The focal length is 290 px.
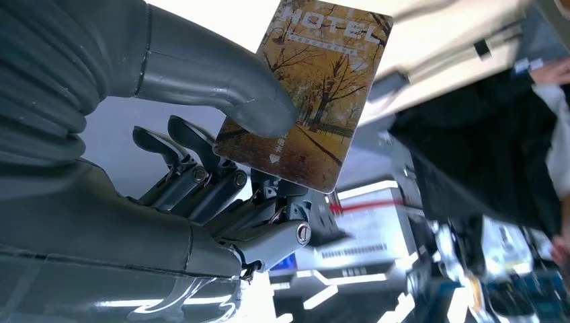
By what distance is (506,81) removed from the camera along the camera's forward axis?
61.8 centimetres

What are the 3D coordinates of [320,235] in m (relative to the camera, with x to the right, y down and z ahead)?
(0.164, 0.315, 1.295)

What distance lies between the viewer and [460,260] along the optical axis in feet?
5.58

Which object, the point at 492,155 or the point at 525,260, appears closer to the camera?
the point at 492,155

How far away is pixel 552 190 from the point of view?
63.4cm

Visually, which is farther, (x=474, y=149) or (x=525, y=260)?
(x=525, y=260)

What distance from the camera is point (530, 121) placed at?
653 mm

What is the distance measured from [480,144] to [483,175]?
0.248 ft

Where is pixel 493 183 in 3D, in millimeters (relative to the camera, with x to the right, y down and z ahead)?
(491, 42, 672)

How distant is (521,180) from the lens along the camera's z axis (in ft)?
2.14

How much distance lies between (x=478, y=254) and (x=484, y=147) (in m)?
1.30

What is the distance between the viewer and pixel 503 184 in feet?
2.18

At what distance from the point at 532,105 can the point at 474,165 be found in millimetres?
179

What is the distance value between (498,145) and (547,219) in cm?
18.8

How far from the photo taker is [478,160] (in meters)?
0.69

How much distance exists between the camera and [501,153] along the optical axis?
666mm
